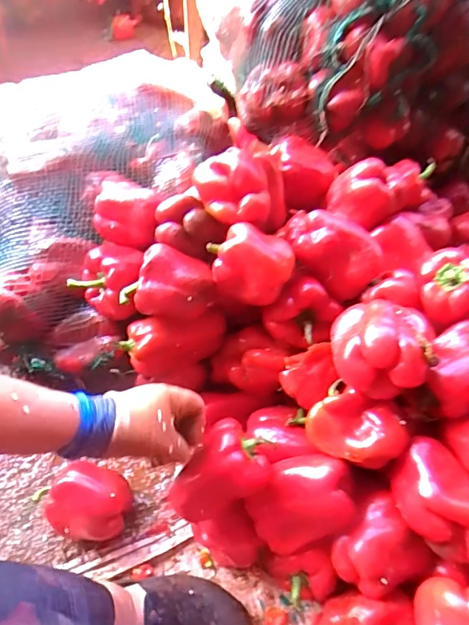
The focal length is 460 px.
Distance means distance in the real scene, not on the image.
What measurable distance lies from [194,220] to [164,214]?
0.045 m

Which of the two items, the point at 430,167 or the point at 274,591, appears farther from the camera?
the point at 430,167

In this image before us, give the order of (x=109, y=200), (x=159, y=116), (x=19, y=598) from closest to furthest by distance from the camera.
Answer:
(x=19, y=598) < (x=109, y=200) < (x=159, y=116)

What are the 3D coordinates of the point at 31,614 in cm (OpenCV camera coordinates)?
(-12.2, 18.3, 27.6)

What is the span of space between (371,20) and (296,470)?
64.5 centimetres

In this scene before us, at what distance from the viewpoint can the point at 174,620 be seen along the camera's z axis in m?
0.514

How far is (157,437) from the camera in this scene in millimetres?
447

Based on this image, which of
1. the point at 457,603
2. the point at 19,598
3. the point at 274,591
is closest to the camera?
the point at 19,598

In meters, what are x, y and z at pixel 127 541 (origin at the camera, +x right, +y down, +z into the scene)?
(-0.143, 0.306, 0.612)

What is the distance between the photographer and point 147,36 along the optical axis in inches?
60.84

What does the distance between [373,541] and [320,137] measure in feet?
1.924

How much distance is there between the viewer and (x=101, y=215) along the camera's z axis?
0.651m

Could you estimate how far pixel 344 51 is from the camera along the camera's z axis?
0.694 meters

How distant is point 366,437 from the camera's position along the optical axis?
520mm

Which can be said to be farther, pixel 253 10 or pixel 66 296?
pixel 253 10

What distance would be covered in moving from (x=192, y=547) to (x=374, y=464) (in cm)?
27.4

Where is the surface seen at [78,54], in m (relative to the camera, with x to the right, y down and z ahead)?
(-0.542, -0.897, 1.593)

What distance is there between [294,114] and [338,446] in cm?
51.6

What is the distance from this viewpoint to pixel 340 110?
717 mm

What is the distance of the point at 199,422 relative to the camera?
49.8cm

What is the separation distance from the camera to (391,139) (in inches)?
30.21

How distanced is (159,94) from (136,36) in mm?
959

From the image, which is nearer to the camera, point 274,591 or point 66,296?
point 274,591
